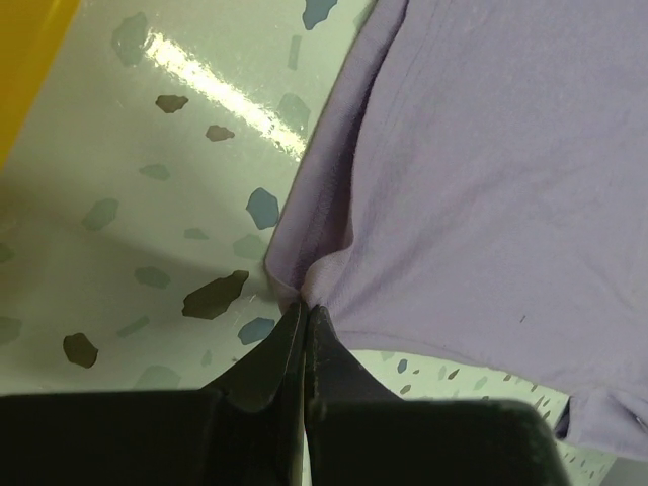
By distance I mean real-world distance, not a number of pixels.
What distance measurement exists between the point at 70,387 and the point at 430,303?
16.6 centimetres

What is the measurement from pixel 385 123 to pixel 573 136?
0.146 meters

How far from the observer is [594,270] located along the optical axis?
1.069 ft

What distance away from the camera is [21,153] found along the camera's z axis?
101 mm

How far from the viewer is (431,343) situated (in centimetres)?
23.1

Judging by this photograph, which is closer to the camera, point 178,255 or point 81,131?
point 81,131

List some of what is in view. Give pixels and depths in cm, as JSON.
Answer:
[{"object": "lavender t-shirt", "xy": [486, 172], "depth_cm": 20.2}]

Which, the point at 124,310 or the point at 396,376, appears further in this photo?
the point at 396,376

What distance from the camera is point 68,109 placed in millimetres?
102

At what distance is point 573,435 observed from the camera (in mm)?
444

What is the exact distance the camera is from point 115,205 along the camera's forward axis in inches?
4.59

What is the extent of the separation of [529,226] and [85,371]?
9.49 inches

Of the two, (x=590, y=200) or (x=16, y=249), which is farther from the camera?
(x=590, y=200)

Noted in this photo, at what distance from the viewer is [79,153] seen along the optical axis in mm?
107

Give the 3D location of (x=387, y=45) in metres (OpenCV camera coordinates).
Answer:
(0.021, -0.075, 0.146)

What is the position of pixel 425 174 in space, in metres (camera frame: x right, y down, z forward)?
(0.043, -0.033, 0.179)

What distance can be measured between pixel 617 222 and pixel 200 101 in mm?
334

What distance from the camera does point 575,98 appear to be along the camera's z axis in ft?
0.725
